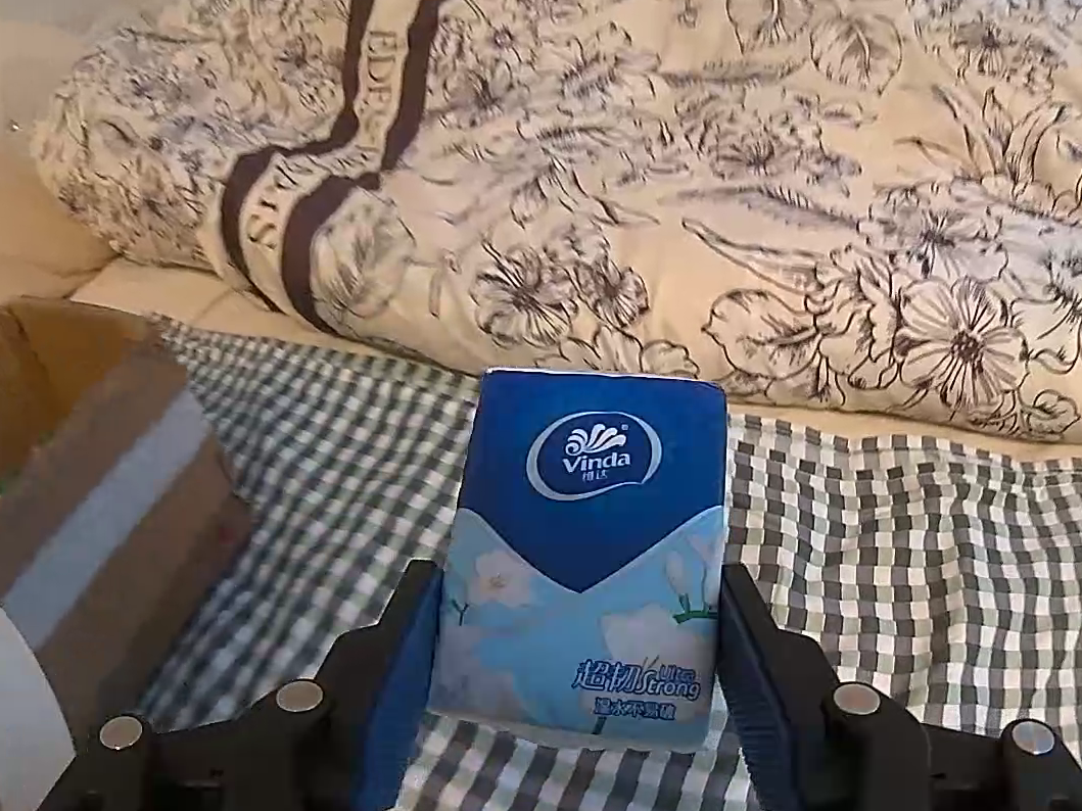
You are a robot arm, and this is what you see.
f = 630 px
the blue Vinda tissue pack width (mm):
44
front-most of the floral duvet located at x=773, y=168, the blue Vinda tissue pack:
blue Vinda tissue pack
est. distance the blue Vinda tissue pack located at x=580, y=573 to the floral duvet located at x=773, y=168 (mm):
401
